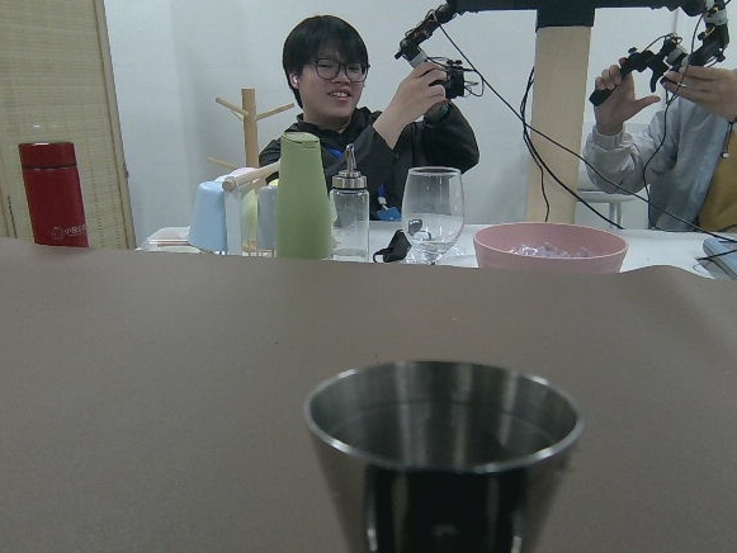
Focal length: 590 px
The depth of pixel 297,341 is forty-five centimetres.
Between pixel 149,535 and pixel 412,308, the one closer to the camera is pixel 149,535.
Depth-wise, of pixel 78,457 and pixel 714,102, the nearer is pixel 78,457.
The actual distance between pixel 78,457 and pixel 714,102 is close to one hundred twenty-seven centimetres.
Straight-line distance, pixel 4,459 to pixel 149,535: eleven centimetres.
